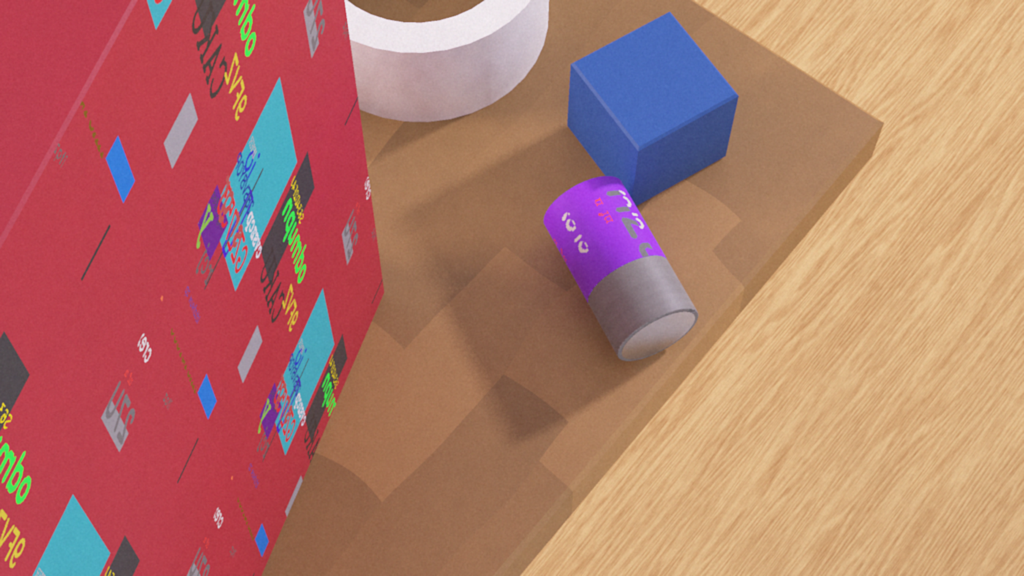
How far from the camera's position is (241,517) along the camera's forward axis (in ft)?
1.832

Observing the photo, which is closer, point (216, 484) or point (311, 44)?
point (311, 44)

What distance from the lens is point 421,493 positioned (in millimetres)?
623

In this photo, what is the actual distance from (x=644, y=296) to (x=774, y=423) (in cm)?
89.8

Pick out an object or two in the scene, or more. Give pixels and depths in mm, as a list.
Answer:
- cube [651,108]: 644 mm

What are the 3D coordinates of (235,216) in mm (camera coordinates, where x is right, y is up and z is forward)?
(-72, 19, 460)

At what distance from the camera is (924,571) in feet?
4.716

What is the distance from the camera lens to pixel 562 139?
0.690 m

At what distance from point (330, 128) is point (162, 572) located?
138mm

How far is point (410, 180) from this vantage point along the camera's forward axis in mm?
681

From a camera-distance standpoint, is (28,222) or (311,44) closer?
(28,222)

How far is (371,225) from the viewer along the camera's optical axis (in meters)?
0.606

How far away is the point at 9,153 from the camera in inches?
13.34

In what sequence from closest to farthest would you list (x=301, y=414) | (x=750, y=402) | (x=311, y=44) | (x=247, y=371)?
(x=311, y=44)
(x=247, y=371)
(x=301, y=414)
(x=750, y=402)

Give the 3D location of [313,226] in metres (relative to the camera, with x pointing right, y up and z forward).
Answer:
(-0.061, 0.019, 0.535)

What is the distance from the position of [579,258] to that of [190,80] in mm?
261

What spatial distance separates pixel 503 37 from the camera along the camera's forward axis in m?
0.663

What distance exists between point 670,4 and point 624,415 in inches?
7.23
